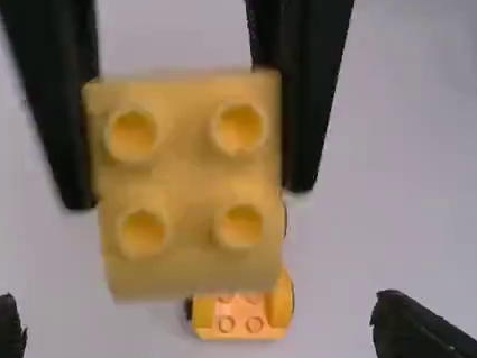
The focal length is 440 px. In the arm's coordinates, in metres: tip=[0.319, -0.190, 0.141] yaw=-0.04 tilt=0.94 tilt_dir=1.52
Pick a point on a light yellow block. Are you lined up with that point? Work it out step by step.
Light yellow block: at (185, 147)
Where the gripper would land if it went straight down: (199, 317)
Gap right in the picture ≈ -0.003 m
Gap up in the picture ≈ 0.020 m
Picture right, in the arm's axes = (cos(yaw), sin(yaw)) = (cos(-0.04), sin(-0.04)) = (0.999, -0.040)
Picture up, in the arm's axes = (-sin(yaw), cos(yaw)) = (0.040, 0.999)
Move = gap right × picture right + gap up × picture up = -0.003 × (0.999, -0.040) + 0.020 × (0.040, 0.999) = (-0.002, 0.020) m
Target = tip + move = (0.319, -0.190) + (-0.002, 0.020) = (0.317, -0.170) m
Length of the move = √((-0.002)² + 0.020²) = 0.02010 m
Lined up (within 0.02 m)? 0.02010 ≥ 0.02, so no
